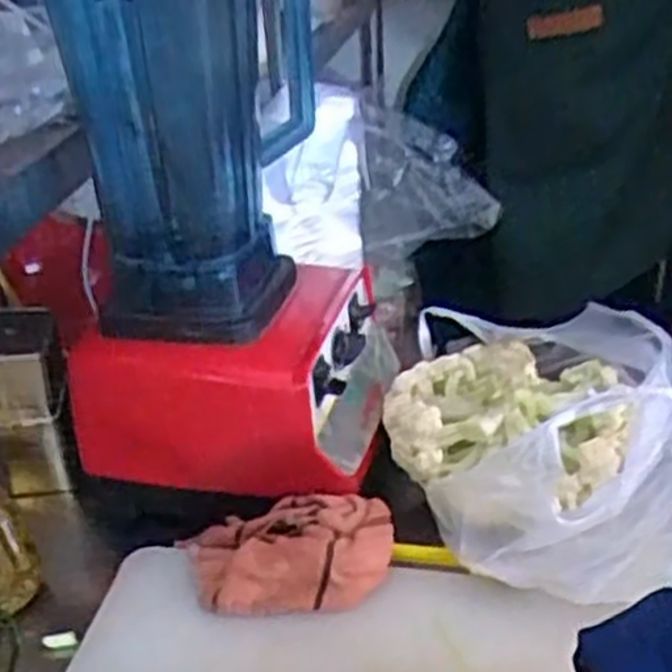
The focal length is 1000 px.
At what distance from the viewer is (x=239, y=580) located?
0.67 meters

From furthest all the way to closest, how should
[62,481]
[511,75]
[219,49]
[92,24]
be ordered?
1. [511,75]
2. [62,481]
3. [219,49]
4. [92,24]

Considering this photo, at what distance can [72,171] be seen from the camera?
2.617ft

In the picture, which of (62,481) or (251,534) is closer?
(251,534)

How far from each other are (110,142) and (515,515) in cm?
43.1

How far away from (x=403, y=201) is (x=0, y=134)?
0.50m

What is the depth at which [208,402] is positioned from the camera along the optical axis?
716 mm

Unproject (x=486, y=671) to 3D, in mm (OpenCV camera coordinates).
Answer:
(94, 209, 614)

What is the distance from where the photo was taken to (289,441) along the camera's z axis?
0.73m

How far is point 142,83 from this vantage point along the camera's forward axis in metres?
0.77

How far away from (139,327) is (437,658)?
1.045 ft

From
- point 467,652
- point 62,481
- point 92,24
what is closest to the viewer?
point 467,652

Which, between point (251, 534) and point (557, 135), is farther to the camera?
point (557, 135)

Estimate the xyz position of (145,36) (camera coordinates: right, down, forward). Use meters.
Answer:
(-0.134, -0.204, 0.726)

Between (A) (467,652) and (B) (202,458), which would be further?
(B) (202,458)

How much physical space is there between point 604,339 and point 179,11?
0.39 metres

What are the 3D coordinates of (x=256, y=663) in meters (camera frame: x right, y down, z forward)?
(-0.051, 0.212, 0.627)

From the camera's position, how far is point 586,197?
1.21 meters

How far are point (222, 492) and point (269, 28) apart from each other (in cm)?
35.1

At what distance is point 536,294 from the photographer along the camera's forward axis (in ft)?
4.12

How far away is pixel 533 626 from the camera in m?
0.64

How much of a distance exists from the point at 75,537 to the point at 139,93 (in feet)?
1.23

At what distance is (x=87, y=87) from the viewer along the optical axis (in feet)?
2.50
